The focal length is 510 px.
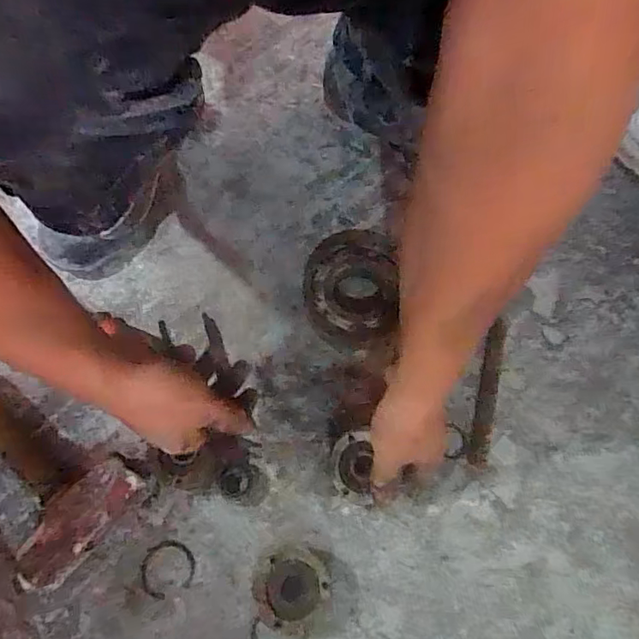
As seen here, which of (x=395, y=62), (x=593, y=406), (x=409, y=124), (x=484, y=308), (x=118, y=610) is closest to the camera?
(x=484, y=308)

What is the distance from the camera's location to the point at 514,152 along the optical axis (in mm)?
242

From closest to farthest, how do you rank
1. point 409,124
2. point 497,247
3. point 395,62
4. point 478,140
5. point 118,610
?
point 478,140 → point 497,247 → point 395,62 → point 118,610 → point 409,124

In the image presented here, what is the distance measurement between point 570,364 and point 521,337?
56 mm

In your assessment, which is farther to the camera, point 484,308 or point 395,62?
point 395,62

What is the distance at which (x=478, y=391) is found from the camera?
527 millimetres

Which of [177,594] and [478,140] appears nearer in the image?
[478,140]

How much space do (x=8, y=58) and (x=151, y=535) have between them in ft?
1.335

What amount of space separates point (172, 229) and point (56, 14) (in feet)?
1.214

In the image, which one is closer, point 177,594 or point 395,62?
point 395,62

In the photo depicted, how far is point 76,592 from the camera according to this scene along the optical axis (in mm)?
454

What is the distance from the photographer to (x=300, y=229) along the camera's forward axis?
0.592 metres

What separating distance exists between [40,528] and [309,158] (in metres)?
0.479

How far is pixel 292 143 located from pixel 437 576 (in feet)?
1.653

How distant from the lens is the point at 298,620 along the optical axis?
424mm

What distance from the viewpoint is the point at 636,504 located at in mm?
490

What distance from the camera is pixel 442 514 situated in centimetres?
48.6

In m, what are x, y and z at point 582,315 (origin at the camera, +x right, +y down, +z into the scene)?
(0.291, -0.004, 0.560)

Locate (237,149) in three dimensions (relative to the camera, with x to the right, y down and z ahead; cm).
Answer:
(-10.0, -20.9, 62.3)

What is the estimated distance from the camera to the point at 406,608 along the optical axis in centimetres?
45.9

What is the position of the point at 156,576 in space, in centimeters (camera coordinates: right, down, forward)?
(-14.9, 23.5, 46.3)

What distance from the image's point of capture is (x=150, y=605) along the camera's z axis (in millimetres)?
456

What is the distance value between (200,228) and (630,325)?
1.616 feet
